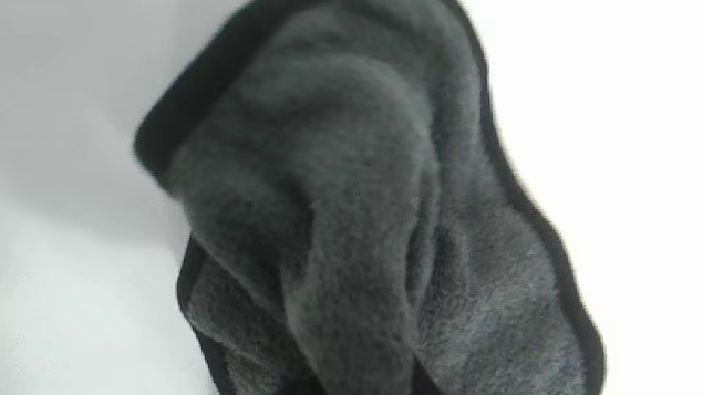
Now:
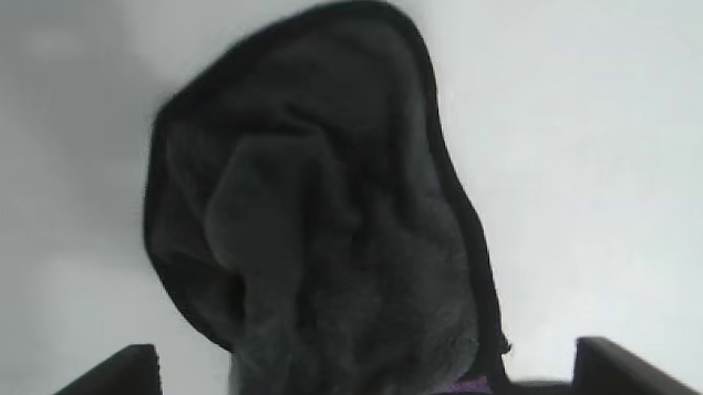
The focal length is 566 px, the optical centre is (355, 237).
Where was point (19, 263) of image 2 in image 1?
out of view
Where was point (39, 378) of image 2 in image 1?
out of view
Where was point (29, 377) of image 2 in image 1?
out of view
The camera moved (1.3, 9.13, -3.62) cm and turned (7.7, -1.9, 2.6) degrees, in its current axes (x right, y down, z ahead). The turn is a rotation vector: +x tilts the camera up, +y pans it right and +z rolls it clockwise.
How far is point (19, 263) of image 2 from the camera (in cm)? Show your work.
Match in image 1: out of view, so can't triangulate
Depth ≈ 23.0 cm
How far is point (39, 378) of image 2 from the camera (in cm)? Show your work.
Match in image 1: out of view, so can't triangulate
Depth ≈ 23.7 cm
